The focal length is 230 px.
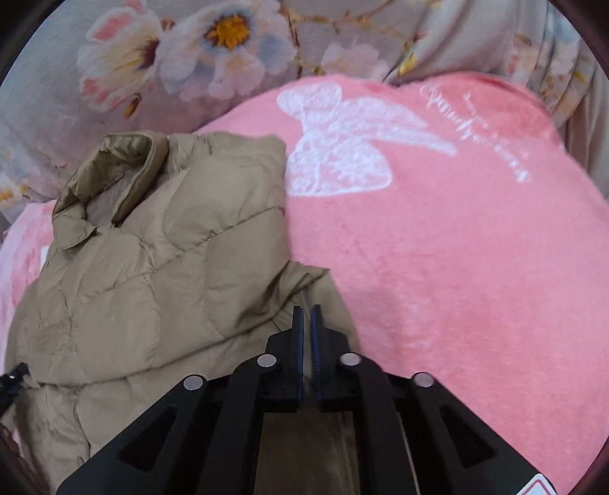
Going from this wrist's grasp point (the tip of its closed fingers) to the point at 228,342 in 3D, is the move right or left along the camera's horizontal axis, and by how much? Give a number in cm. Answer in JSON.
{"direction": "left", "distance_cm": 4.0}

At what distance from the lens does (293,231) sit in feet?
0.58

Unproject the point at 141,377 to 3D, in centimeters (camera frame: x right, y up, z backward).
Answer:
(-9.8, -7.3, -10.1)

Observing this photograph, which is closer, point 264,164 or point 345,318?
point 345,318

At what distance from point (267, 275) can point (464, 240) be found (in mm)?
145

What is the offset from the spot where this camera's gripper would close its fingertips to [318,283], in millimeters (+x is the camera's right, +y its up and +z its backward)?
(6, 20, -8)

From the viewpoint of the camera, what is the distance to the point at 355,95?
1.013 feet

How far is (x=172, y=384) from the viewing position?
3.82 inches

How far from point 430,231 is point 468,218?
43mm

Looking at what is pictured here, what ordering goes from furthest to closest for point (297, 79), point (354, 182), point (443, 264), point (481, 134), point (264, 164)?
point (297, 79) > point (481, 134) > point (354, 182) > point (264, 164) > point (443, 264)

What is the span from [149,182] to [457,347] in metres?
0.30

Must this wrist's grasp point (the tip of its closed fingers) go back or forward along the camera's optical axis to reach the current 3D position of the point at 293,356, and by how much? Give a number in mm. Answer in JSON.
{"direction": "back", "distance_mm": 47}

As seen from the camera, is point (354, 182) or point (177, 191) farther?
point (354, 182)

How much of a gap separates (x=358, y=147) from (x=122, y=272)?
0.25m

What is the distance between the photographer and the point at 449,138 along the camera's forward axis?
0.794ft

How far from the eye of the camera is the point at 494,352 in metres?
0.10

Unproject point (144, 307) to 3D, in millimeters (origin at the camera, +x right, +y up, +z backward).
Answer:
(-104, -34, -123)

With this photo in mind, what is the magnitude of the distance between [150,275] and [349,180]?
0.18 m

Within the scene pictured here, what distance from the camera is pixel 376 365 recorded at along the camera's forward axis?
71mm

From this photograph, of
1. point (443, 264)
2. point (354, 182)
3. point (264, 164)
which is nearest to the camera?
point (443, 264)

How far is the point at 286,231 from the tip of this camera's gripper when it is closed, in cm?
5.5

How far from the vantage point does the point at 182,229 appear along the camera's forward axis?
0.480 feet

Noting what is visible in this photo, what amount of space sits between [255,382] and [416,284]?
0.12 meters

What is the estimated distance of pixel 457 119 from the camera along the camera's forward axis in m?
0.29

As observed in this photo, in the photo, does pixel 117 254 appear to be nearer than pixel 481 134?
Yes

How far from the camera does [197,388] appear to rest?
61mm

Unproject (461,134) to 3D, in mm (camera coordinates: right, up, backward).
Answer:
(227, 176, -255)
